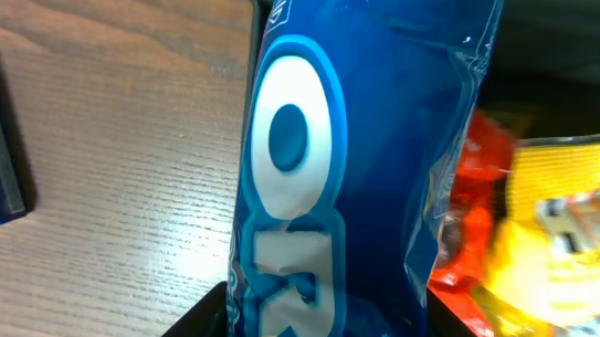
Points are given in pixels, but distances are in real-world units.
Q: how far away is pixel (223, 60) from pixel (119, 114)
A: About 6.1 cm.
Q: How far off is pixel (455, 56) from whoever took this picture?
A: About 6.2 cm.
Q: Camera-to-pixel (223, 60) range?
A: About 17.9 cm.
